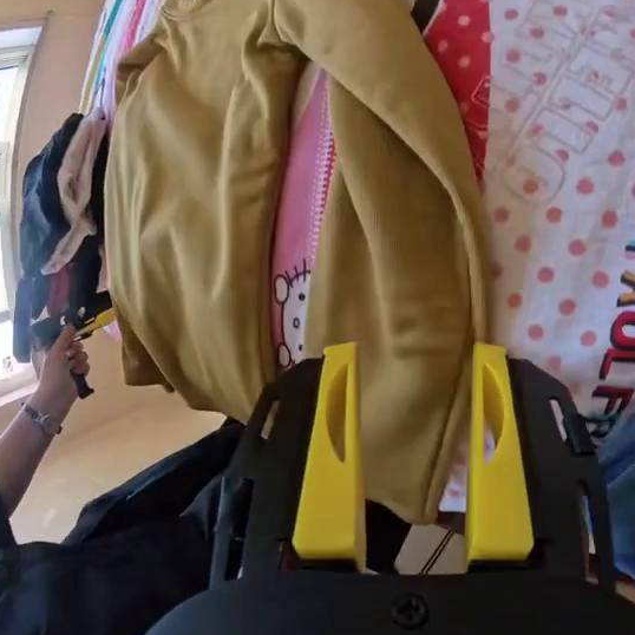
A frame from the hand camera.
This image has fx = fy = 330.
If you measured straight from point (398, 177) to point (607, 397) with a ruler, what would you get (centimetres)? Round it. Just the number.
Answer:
15
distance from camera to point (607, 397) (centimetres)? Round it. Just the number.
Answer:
12
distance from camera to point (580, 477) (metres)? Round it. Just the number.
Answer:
0.05
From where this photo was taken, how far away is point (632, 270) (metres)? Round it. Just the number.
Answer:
0.10
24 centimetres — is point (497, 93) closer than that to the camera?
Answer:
Yes.
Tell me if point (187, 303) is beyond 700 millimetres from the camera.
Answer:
No.
